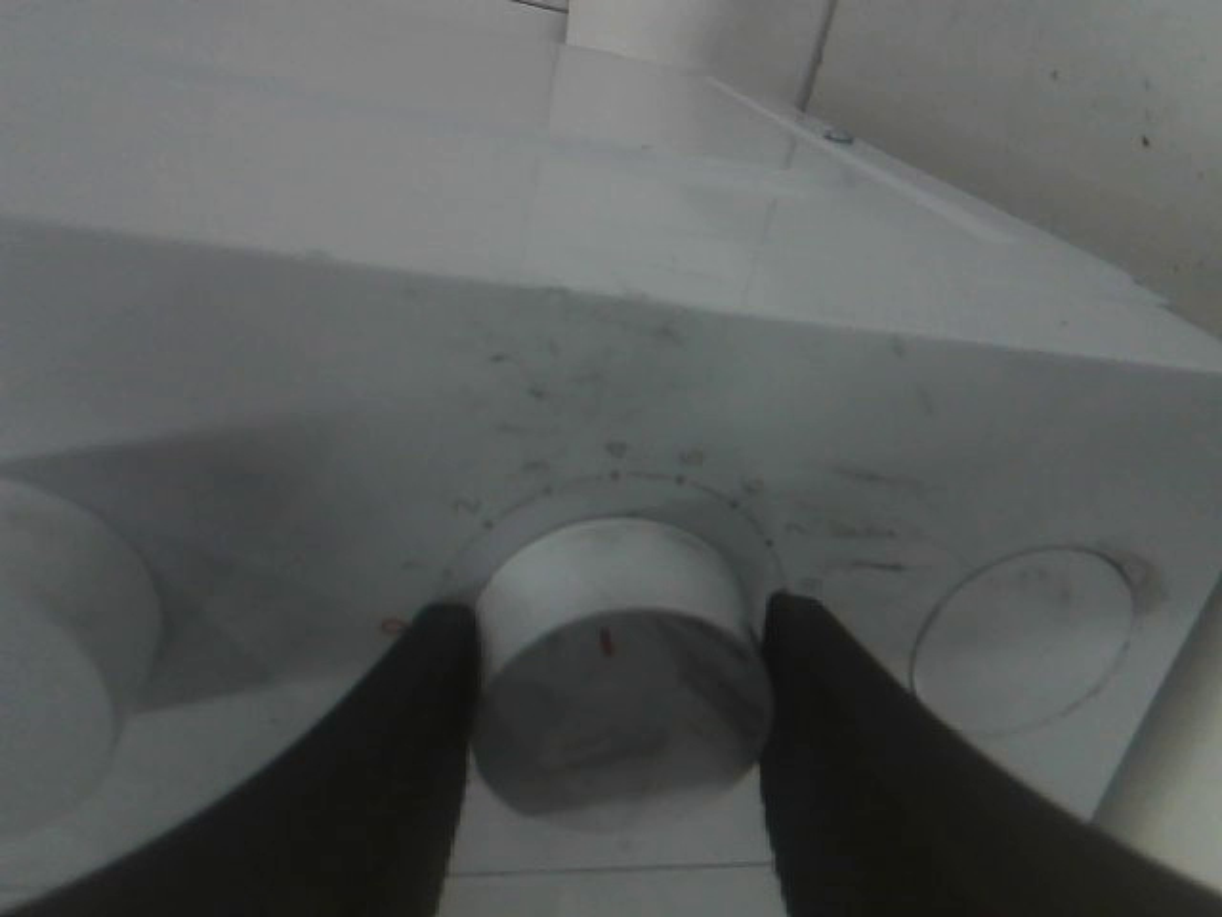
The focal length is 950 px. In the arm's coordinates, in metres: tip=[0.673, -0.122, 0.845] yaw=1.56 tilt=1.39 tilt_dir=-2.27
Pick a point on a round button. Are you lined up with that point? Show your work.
Round button: at (1032, 640)
Where the gripper would land, going straight down: (612, 669)
Gap right in the picture ≈ -0.003 m
Gap up in the picture ≈ 0.005 m
Picture right, in the arm's axes = (cos(yaw), sin(yaw)) = (cos(1.56), sin(1.56)) = (0.011, 1.000)
Picture up, in the arm's axes = (-sin(yaw), cos(yaw)) = (-1.000, 0.011)
Move = gap right × picture right + gap up × picture up = -0.003 × (0.011, 1.000) + 0.005 × (-1.000, 0.011) = (-0.005, -0.003) m
Target = tip + move = (0.673, -0.122) + (-0.005, -0.003) = (0.668, -0.125) m
Distance to move = √((-0.005)² + (-0.003)²) = 0.006 m
Lined up (within 0.02 m)? 0.006 < 0.02, so yes
